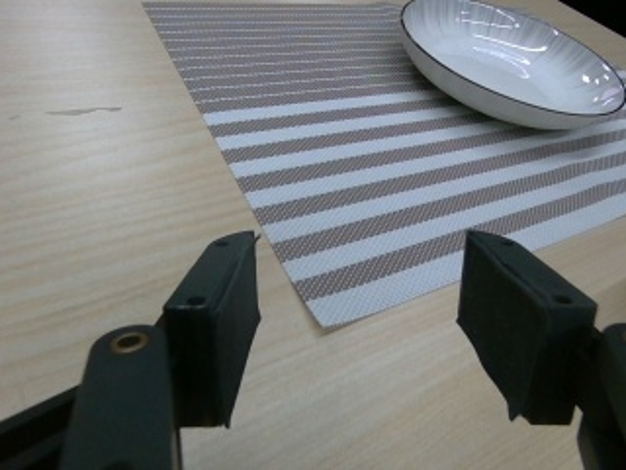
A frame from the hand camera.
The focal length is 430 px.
Q: Please tell me the depth of the bowl at (509, 59) as seen from the camera. Give it in cm.
A: 37.5 cm
Q: What is the depth value of the spot at (77, 149), in cm?
A: 21.2 cm
Q: How far is the spot at (535, 179) to the bowl at (509, 59), in cm?
A: 16.5 cm
Q: Measure the spot at (108, 200) to the spot at (382, 94), straight line. Give it in cm.
A: 19.8 cm
Q: Looking at this photo, would you say the spot at (118, 141) is nearer to the camera than the spot at (535, 179)? Answer yes or no.
A: yes
Q: Let me know the depth of the spot at (382, 94). Give it in cm.
A: 30.4 cm
Q: If you measured from the camera, would the spot at (108, 200) or the spot at (218, 267) be closer?
A: the spot at (218, 267)
Q: what is distance of the spot at (380, 335) to the camera
Give it in cm.
A: 17.3 cm
